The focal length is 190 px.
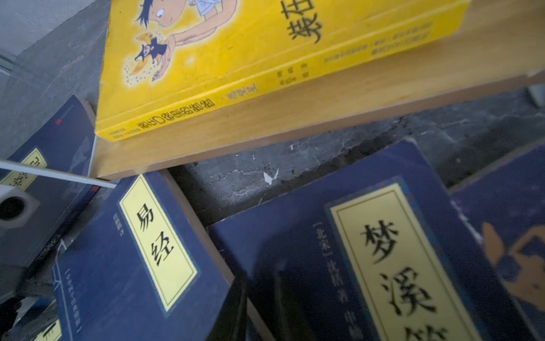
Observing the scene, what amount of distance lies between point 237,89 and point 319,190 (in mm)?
65

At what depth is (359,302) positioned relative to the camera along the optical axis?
0.239ft

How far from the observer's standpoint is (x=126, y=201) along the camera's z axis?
0.510 feet

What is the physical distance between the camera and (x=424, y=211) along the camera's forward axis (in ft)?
0.218

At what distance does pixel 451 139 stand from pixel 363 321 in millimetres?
98

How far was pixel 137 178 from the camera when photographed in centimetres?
15.6

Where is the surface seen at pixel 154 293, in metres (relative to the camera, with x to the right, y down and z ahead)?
(-0.067, 0.073, 0.122)

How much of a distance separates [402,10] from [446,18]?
1.6cm

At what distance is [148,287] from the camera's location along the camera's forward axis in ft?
0.410

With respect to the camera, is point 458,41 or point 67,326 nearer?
point 458,41

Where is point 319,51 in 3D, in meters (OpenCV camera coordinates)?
(0.027, -0.051, 0.087)

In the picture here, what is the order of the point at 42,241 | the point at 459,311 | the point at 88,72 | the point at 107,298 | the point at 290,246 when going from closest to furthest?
the point at 459,311 → the point at 290,246 → the point at 107,298 → the point at 42,241 → the point at 88,72

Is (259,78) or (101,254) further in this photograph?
(101,254)

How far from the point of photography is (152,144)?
13.6cm

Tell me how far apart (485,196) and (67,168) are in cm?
34.5

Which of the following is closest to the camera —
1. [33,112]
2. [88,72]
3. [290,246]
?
[290,246]

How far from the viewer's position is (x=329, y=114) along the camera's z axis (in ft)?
0.306

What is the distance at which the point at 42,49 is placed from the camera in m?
0.374

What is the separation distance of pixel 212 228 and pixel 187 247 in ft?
0.060

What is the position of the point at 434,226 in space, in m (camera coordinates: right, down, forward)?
(0.060, 0.018, 0.065)

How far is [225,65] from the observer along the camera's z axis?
0.351 ft

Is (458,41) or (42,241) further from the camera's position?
(42,241)

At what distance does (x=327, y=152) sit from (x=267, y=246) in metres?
0.068
